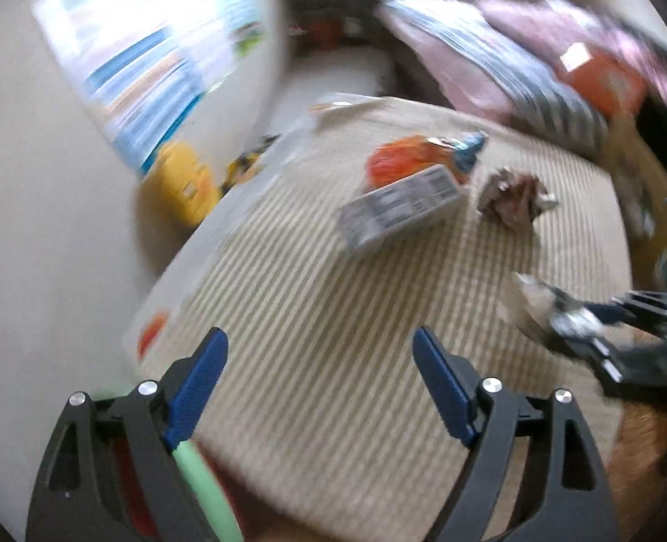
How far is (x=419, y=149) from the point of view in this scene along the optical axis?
0.872 ft

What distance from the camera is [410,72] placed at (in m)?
1.200

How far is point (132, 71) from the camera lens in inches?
14.98

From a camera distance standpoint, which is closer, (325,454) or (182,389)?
(182,389)

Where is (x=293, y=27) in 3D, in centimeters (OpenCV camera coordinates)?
(-29.2, -188.6, 151.1)

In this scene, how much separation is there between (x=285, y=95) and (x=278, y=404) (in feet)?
5.430

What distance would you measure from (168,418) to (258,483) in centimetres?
17.3

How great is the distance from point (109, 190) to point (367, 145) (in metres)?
0.502

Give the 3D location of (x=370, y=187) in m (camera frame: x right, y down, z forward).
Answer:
(0.043, -0.096, 0.307)

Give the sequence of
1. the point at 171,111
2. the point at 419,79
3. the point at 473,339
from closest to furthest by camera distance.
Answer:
the point at 473,339
the point at 171,111
the point at 419,79

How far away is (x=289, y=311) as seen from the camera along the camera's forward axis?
0.820 ft

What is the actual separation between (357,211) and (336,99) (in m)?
0.325

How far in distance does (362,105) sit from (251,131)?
864 millimetres

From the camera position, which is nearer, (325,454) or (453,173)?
(325,454)

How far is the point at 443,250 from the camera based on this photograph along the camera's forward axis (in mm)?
257

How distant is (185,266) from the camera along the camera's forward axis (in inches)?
11.42

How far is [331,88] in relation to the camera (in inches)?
53.46

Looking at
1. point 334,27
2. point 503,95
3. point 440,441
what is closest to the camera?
point 440,441

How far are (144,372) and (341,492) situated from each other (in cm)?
22.3

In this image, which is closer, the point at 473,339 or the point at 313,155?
the point at 473,339

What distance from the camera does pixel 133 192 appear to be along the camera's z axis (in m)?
0.478

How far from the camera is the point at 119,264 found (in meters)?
0.449

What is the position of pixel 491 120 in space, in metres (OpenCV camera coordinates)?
(0.280, -0.257, 0.374)
